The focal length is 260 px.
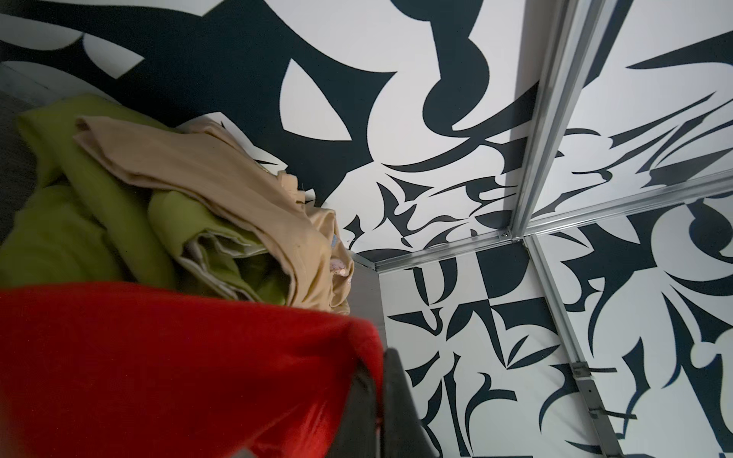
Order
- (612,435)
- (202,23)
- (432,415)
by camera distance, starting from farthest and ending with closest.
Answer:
1. (432,415)
2. (612,435)
3. (202,23)

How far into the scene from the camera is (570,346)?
59.8cm

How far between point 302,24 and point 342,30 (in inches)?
1.31

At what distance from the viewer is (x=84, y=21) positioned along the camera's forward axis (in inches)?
7.27

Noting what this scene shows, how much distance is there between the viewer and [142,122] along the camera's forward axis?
0.208 metres

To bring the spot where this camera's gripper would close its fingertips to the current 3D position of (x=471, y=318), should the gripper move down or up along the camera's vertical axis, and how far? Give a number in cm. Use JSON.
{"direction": "down", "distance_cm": 20.7}

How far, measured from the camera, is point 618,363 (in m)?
0.575

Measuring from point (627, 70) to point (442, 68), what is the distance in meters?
0.224

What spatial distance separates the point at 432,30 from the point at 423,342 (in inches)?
28.02

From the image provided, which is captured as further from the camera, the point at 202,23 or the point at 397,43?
the point at 397,43

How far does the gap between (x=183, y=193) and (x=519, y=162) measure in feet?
1.551

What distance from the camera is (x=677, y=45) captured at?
0.273 meters

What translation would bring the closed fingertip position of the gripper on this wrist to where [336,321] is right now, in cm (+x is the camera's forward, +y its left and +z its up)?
(0.7, 1.4, 1.3)

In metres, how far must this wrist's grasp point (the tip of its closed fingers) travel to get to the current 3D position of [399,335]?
0.732

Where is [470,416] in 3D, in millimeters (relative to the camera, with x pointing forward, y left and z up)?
(644, -241, -464)

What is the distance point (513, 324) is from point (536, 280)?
126mm

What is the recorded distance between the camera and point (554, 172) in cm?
48.4

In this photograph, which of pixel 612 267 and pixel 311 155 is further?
pixel 612 267

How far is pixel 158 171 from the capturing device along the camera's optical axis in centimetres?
16.3

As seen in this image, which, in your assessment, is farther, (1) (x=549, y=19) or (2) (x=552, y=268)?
(2) (x=552, y=268)

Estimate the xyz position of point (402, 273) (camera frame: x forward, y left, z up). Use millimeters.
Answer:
(826, -88, -161)

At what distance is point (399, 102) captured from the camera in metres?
0.297

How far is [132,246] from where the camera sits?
5.92 inches

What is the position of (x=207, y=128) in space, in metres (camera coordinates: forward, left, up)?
(0.244, 0.160, 0.081)

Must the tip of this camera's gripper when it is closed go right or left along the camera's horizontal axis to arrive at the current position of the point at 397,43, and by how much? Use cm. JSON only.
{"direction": "right", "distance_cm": 2.2}

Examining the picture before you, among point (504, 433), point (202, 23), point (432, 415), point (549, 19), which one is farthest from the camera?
point (432, 415)

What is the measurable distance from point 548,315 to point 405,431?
2.469ft
